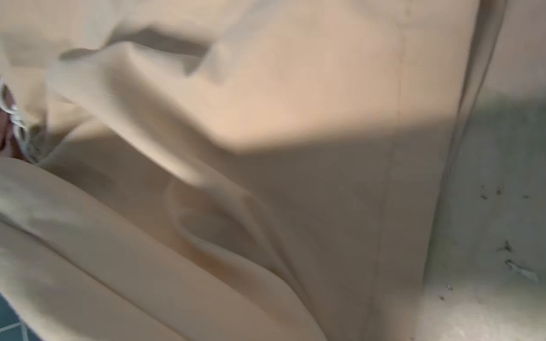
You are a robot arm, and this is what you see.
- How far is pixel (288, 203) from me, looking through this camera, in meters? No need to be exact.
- Depth: 0.14 m.
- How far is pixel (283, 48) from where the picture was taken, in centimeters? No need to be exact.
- I'd estimate 13 cm.
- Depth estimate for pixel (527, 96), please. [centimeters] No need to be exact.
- Estimated at 9 cm.
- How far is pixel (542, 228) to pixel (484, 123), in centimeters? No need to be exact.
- Approximately 4 cm.
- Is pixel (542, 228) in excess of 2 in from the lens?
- yes
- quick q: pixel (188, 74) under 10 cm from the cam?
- no
